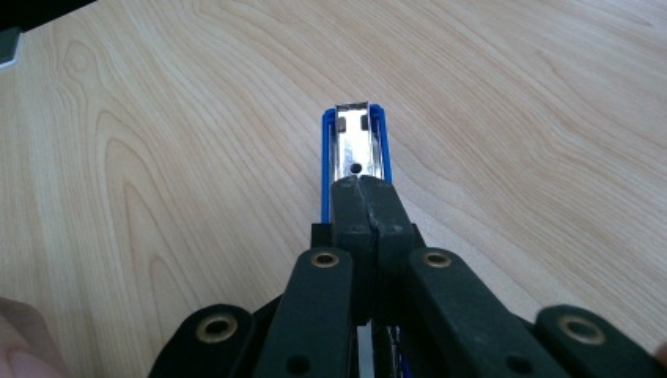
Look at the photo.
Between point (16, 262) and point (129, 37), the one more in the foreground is point (16, 262).
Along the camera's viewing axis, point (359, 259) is 3.2 in out.
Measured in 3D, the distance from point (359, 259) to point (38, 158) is 8.6 in.
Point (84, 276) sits 6.1 in from the camera.
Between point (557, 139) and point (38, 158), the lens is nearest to point (557, 139).
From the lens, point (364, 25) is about 8.7 in away.
